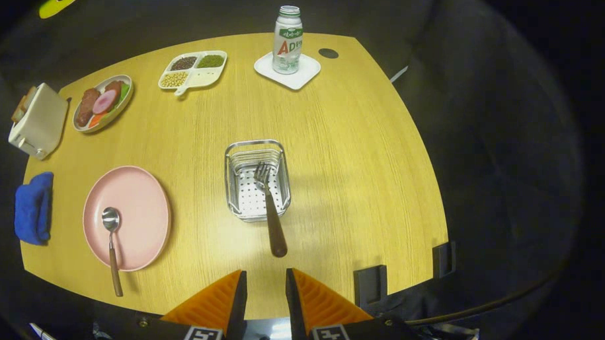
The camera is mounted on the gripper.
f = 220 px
Q1. Let me know the depth of point <203, 96>. A rough figure will do.
A1. 42cm

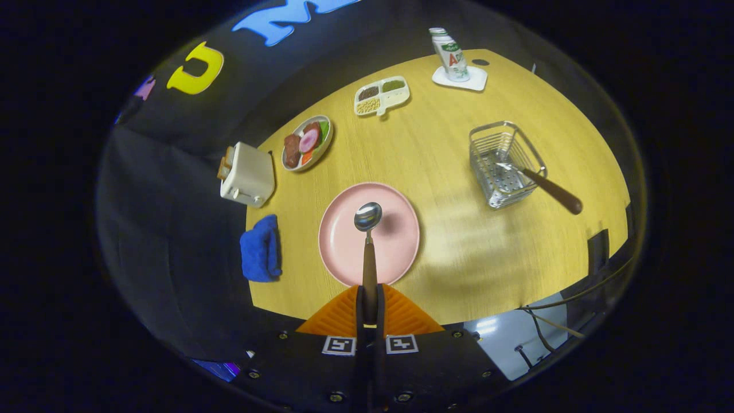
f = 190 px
Q2. Let me know the depth of point <449, 128>. A rough figure will do.
A2. 31cm

